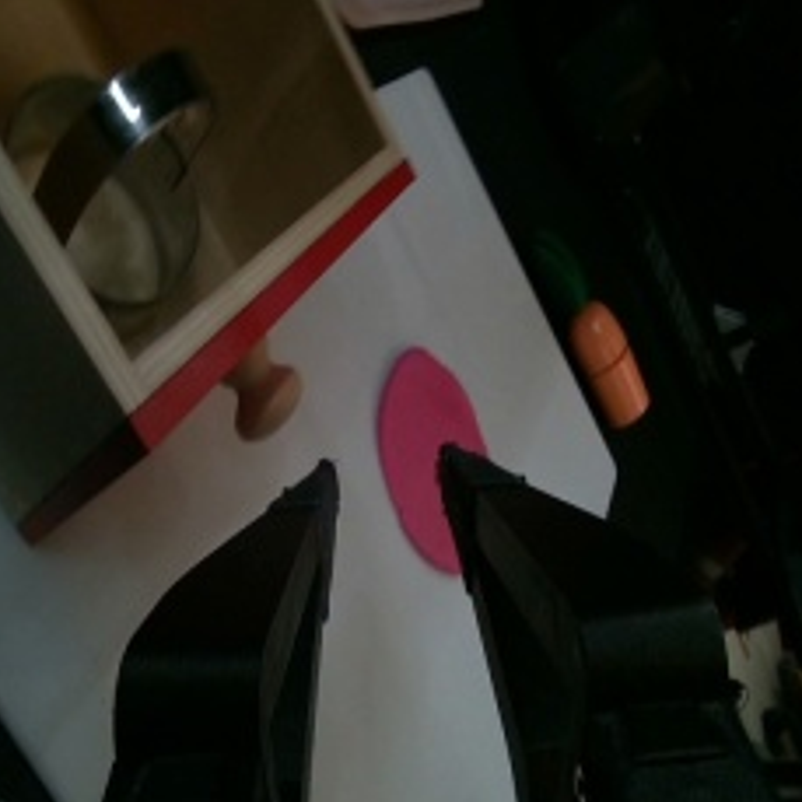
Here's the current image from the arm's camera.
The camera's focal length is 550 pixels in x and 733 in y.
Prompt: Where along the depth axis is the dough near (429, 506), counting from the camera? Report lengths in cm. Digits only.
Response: 26.2

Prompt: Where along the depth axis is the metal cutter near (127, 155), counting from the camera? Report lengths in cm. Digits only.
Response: 11.9

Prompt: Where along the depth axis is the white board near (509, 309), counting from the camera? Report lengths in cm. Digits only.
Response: 37.0

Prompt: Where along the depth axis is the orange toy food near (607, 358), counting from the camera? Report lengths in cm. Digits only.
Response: 41.0

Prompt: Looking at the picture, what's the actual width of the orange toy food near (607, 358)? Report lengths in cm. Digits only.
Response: 3.6

